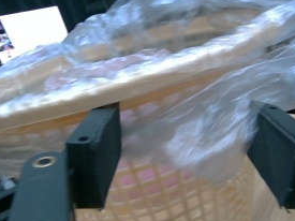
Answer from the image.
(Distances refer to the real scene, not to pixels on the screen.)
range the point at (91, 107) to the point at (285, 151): 0.076 m
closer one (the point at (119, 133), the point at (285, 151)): The point at (285, 151)
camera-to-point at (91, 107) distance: 0.100 m
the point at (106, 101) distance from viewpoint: 0.100 m
